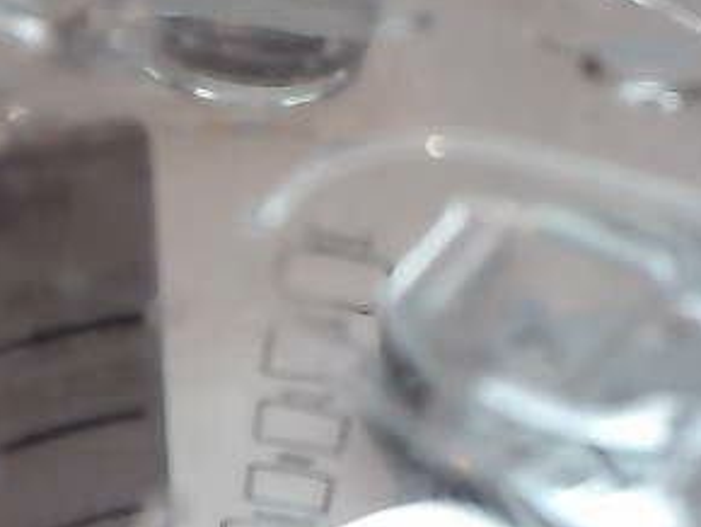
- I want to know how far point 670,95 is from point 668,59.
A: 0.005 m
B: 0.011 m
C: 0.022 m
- C
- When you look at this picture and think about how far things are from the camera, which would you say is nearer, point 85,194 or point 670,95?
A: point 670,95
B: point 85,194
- B
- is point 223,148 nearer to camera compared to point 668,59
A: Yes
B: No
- A
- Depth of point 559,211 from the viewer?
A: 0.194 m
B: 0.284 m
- B
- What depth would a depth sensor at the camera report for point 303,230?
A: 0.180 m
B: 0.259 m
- B
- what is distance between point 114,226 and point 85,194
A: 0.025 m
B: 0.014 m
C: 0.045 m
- B
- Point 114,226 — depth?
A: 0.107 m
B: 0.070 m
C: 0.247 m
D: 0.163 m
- C
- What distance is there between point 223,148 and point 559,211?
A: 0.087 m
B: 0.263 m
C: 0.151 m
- A
